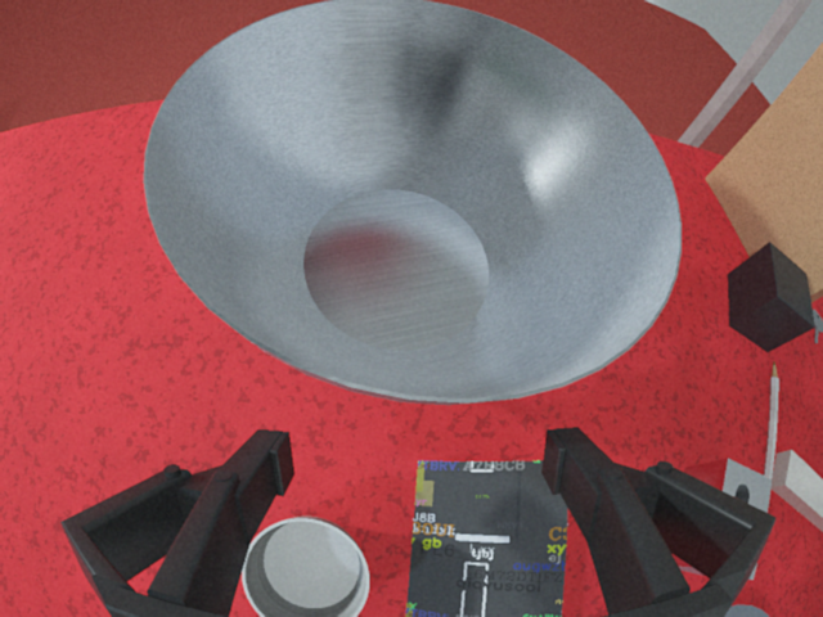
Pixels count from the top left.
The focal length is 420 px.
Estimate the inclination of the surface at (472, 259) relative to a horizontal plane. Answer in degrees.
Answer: 0°.
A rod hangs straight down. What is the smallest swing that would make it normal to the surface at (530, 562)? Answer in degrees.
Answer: 32°.
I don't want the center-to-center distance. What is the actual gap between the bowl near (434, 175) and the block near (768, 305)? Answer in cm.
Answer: 16.2 centimeters.
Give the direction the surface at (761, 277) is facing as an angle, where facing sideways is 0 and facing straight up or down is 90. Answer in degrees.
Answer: 0°.
